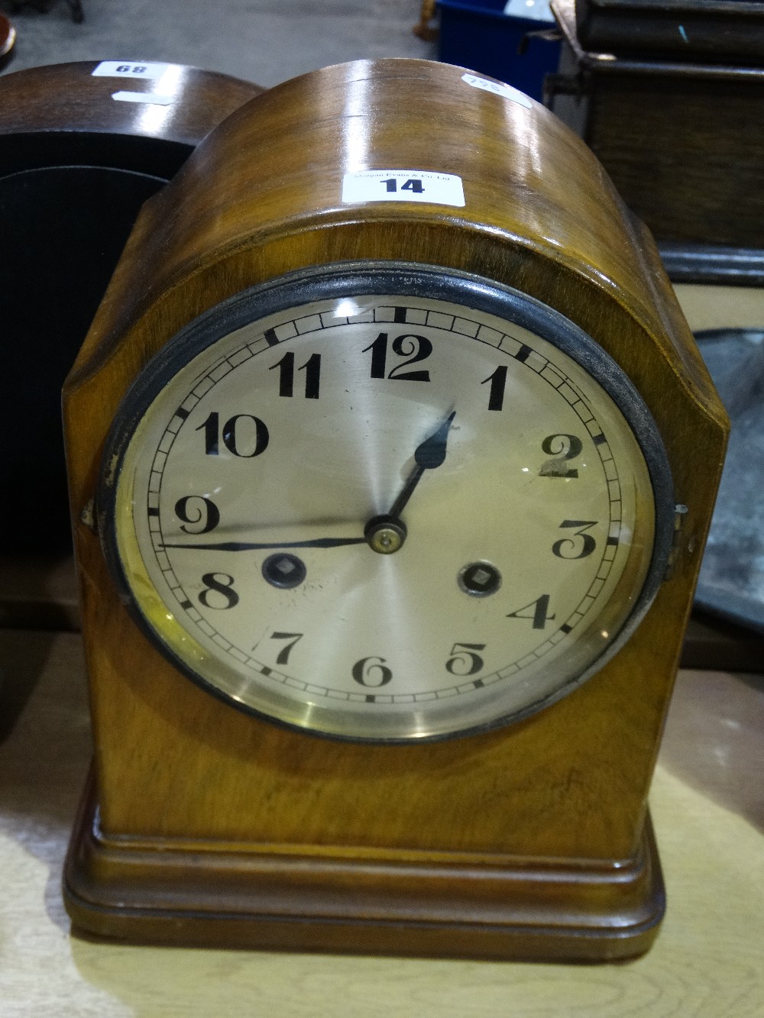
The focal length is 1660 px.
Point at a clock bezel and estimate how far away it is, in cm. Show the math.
Location: (403, 286)
Edge pixels: (121, 408), (663, 449)
Apparent size = sqrt((663 - 121)**2 + (449 - 408)**2) = 544 px
Actual size ~ 17.7 cm
Distance from the camera = focal length * actual size / apparent size = 1660 * 17.7 / 544 = 54.0 cm
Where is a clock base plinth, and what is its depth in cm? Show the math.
Location: (357, 899)
Edge pixels: (64, 883), (659, 916)
Apparent size = sqrt((659 - 64)**2 + (916 - 883)**2) = 596 px
Actual size ~ 23.7 cm
Distance from the camera = focal length * actual size / apparent size = 1660 * 23.7 / 596 = 66.0 cm
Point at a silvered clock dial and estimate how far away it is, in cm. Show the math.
Location: (384, 503)
Edge pixels: (103, 486), (669, 519)
Apparent size = sqrt((669 - 103)**2 + (519 - 486)**2) = 567 px
Actual size ~ 19.7 cm
Distance from the camera = focal length * actual size / apparent size = 1660 * 19.7 / 567 = 57.7 cm
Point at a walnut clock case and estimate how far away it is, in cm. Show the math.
Location: (382, 537)
Edge pixels: (364, 946), (406, 60)
Apparent size = sqrt((406 - 364)**2 + (946 - 60)**2) = 887 px
Actual size ~ 31.7 cm
Distance from the camera = focal length * actual size / apparent size = 1660 * 31.7 / 887 = 59.3 cm
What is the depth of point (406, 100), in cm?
59.9
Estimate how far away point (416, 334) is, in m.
0.546
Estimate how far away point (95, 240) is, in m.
0.740
